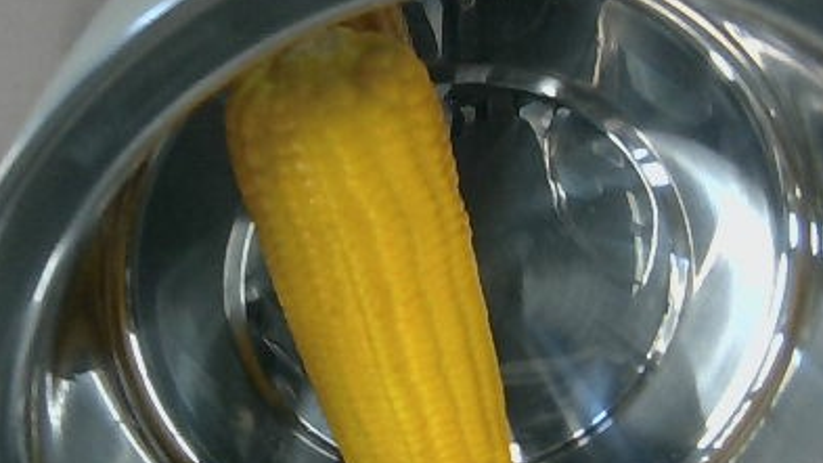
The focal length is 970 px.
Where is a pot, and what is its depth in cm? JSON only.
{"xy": [761, 244], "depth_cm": 26.5}
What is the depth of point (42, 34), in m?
0.292
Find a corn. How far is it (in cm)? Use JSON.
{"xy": [338, 128], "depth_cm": 20.8}
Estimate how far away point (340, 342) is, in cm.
22.5
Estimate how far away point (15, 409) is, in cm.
18.9
